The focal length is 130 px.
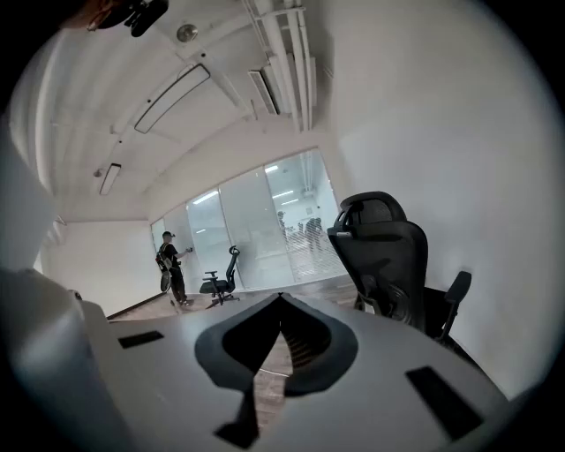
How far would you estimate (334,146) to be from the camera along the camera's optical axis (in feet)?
6.939

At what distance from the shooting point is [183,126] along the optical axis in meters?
1.810

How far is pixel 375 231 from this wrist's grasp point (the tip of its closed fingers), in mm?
400

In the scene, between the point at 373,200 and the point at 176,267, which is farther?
the point at 176,267

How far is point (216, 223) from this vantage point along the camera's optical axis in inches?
107.08

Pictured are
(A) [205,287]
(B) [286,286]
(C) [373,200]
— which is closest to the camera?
(C) [373,200]

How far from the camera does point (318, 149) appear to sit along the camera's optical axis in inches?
86.63

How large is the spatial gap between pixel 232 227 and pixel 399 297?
270.4 centimetres

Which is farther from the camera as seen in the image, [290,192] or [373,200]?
[290,192]

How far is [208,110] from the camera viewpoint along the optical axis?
173.0 centimetres

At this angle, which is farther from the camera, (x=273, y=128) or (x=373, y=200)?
(x=273, y=128)

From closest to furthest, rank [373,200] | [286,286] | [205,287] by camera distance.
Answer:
[373,200] → [205,287] → [286,286]

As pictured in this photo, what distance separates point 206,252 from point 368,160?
11.353 feet

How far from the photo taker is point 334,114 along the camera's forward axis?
1.614 m

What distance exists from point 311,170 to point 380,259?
7.058ft

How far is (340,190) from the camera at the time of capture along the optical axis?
2134mm

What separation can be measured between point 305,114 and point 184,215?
348.6 centimetres

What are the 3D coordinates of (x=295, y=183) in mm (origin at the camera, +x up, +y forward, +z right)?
(773, 2335, 225)

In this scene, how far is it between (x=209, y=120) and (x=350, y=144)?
8.242ft

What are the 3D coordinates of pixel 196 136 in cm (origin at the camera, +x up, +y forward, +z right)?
(188.1, 219.5, -181.2)

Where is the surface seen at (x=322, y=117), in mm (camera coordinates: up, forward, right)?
(2109, 2122, 775)

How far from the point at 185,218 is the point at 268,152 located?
256.5cm

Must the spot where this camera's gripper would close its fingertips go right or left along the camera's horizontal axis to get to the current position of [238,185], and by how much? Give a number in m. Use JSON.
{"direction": "left", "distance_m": 0.886}

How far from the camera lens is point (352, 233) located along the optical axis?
17.75 inches

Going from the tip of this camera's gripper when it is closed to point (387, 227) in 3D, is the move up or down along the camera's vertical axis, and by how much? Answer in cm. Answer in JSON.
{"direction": "up", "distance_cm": 4.9}

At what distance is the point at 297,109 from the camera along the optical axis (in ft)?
5.504

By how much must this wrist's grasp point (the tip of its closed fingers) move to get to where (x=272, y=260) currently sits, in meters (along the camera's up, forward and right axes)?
(-0.610, 2.365, -0.192)
